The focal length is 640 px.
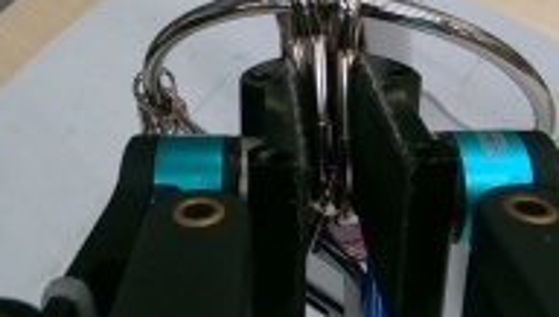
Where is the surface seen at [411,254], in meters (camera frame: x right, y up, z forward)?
(0.017, -0.012, 0.083)

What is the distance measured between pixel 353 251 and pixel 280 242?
5.2 cm

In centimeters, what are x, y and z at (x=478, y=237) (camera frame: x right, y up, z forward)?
(2.2, -0.9, 7.2)

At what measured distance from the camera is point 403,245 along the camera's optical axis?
3.28 inches

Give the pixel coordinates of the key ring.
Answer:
[342,21]

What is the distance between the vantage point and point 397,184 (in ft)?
0.275

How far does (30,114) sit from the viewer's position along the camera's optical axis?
42.0cm

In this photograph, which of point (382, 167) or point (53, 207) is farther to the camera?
point (53, 207)

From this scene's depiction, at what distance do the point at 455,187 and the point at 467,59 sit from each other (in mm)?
312

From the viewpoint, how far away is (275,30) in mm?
411

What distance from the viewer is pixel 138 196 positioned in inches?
3.24

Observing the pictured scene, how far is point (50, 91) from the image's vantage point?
0.425 metres

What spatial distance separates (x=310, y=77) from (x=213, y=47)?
0.996 feet

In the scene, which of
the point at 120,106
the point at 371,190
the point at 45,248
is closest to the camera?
the point at 371,190

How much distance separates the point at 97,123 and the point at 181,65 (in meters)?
0.066

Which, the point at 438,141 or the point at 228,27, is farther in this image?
the point at 228,27

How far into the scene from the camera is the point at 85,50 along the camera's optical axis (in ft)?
1.431

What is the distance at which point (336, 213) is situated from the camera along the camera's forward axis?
0.123 metres
